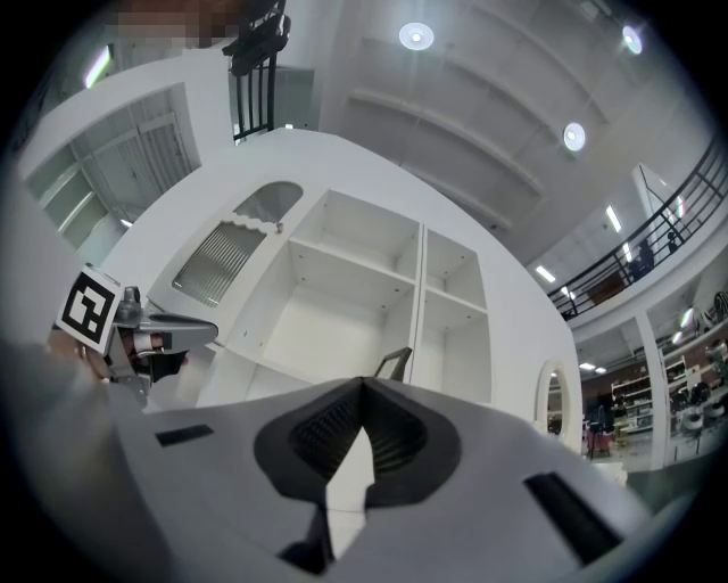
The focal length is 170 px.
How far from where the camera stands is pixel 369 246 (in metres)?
0.800

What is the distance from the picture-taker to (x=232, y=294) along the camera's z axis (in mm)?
323

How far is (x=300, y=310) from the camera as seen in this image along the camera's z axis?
594mm

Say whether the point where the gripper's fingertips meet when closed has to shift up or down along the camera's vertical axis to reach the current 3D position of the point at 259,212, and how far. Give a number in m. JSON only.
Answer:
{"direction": "up", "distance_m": 0.297}

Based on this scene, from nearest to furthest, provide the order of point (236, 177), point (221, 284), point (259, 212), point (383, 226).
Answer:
point (221, 284), point (259, 212), point (383, 226), point (236, 177)

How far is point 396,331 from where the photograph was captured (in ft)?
1.640

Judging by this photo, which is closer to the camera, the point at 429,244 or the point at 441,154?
the point at 429,244

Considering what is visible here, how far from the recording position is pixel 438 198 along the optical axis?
4.570 feet

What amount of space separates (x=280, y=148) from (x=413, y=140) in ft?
9.898

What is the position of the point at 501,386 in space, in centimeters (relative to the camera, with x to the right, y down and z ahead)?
(65.7, 46.4, 64.1)

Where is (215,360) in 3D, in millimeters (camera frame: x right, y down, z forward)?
(-300, 138, 264)

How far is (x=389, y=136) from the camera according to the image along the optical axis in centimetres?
280.7

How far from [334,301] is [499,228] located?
4.954 m

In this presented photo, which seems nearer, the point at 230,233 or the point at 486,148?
the point at 230,233

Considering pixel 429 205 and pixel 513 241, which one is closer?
pixel 429 205

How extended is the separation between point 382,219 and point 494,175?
4.063m

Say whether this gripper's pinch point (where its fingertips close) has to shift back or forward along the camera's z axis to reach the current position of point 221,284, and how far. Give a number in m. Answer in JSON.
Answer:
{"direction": "forward", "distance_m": 0.222}

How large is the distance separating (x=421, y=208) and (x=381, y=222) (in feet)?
2.301

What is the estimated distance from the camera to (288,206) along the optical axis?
0.494 m

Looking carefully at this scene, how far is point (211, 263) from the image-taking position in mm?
343

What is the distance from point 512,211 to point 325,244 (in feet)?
15.690

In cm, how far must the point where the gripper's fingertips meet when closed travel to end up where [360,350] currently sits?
50.4

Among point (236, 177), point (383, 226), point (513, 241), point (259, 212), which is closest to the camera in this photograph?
point (259, 212)

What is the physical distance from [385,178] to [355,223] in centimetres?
91.2

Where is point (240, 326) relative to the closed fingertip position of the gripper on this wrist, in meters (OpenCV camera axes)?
(-0.270, 0.025, 0.221)

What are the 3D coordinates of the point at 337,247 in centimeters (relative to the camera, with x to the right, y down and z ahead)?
(-13.0, -19.8, 76.3)

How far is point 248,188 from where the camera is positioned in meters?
0.498
